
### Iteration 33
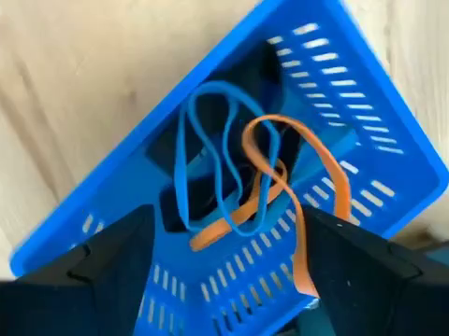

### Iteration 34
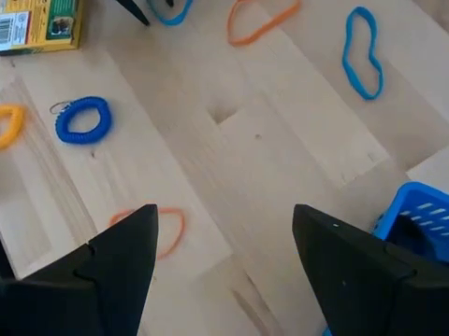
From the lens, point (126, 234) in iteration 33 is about 7.6 cm away.
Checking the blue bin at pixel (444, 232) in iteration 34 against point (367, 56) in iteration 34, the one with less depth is the blue bin at pixel (444, 232) in iteration 34.
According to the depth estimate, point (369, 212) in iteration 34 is 23.6 cm from the camera.
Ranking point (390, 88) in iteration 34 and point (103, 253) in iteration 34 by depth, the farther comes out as point (390, 88) in iteration 34.
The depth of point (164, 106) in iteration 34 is 27.5 cm.
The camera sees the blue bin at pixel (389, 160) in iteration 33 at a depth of 15.5 cm.
